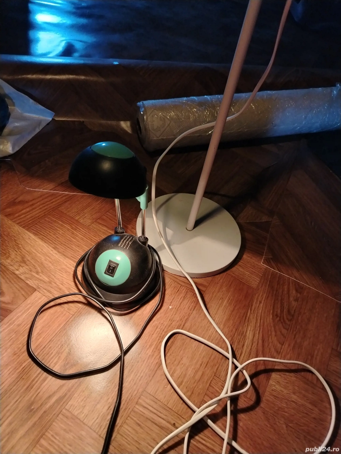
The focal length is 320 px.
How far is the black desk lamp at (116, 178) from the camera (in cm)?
44.2
